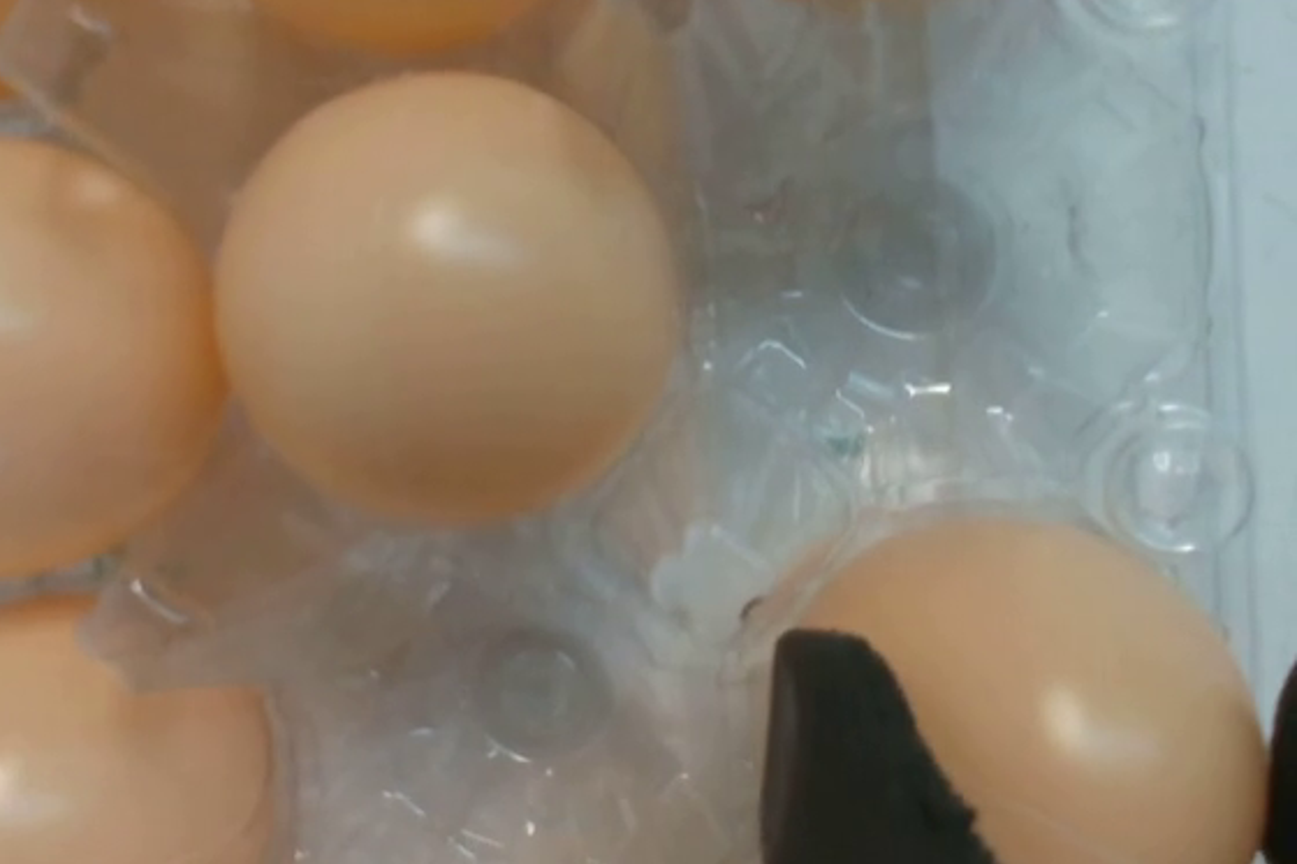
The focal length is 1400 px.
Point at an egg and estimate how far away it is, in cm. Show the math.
Pixel: (24, 392)
Opposite edges: (19, 142), (19, 573)
Size in pixels = 573 - 142 = 431 px
Real size: about 3.9 cm
Distance = focal length * real size / size in pixels = 1400 * 3.9 / 431 = 12.7 cm
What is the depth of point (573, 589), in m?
0.158
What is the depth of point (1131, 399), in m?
0.163
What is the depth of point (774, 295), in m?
0.158
